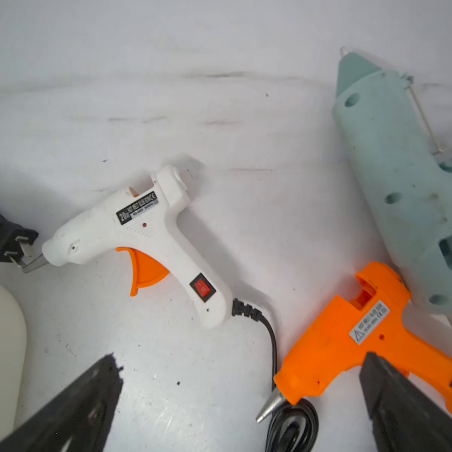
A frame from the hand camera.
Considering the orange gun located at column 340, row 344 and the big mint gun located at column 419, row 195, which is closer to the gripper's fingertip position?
The orange gun.
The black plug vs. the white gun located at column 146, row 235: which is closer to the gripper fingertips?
The white gun.
